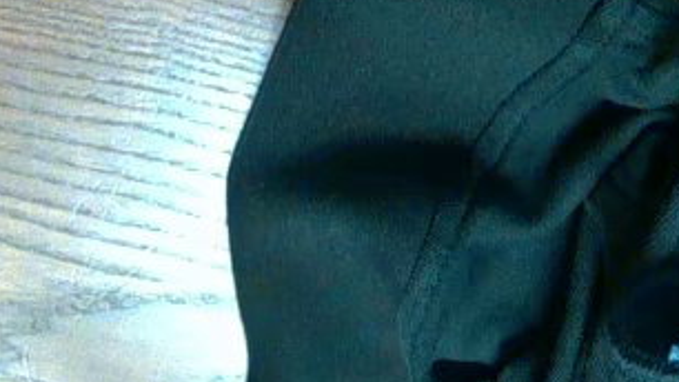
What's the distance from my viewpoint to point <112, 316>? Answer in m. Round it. 0.23m
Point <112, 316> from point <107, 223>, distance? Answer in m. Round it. 0.03m
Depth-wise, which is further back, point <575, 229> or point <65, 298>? point <65, 298>
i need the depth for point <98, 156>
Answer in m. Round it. 0.21m
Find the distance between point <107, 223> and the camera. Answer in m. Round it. 0.21m
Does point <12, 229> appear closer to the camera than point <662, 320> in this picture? no
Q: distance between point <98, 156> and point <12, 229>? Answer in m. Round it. 0.04m
